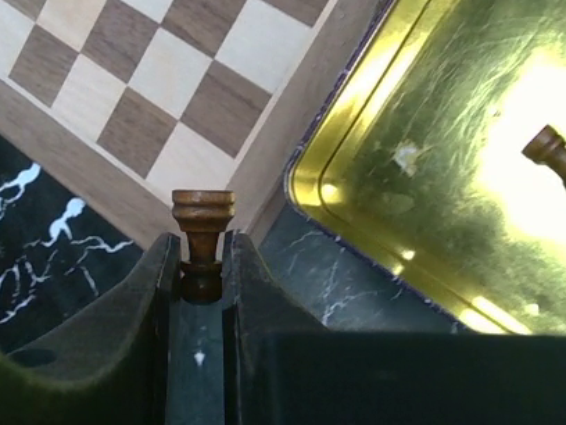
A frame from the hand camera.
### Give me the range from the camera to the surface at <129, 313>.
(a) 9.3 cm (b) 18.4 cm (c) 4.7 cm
a

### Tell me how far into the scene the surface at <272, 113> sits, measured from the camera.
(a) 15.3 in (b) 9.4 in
b

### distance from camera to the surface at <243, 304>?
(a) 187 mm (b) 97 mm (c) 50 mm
b

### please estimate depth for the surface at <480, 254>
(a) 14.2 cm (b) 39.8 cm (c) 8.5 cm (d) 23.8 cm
d

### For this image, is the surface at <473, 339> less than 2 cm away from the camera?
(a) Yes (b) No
b

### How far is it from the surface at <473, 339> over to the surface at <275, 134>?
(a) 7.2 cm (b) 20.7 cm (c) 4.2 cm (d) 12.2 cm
b

